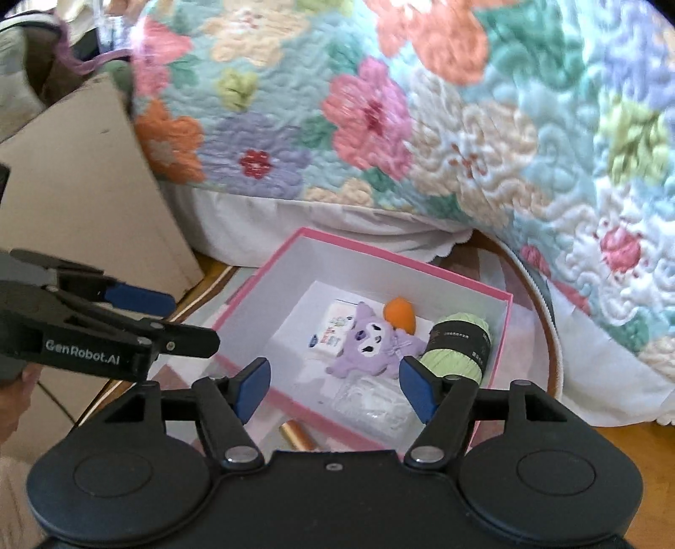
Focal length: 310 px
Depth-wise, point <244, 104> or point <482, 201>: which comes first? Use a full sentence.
Comparing point <244, 104> and point <482, 201>, the smaller distance from the camera belongs to point <482, 201>.
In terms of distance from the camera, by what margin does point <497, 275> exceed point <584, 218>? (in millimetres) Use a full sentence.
Along the viewing axis, point <497, 275> lies beyond point <584, 218> by 188 mm.
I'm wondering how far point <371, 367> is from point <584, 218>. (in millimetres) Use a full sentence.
The vector from point <584, 218> to point <371, 367> has a length of 274 mm.
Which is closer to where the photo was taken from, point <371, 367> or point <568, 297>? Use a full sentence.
Checking point <371, 367> against point <568, 297>, the one with less depth is point <568, 297>.
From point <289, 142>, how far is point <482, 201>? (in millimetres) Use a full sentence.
Point <482, 201> lies at a distance from point <289, 142> of about 258 mm.
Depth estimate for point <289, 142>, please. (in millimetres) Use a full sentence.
Point <289, 142> sits 387 mm from the camera.
